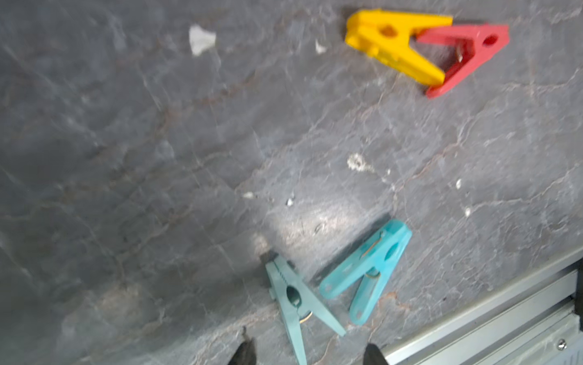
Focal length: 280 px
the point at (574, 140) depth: 7.8 in.
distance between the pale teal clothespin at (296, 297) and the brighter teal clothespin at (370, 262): 1.6 in.
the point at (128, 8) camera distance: 3.9 in.
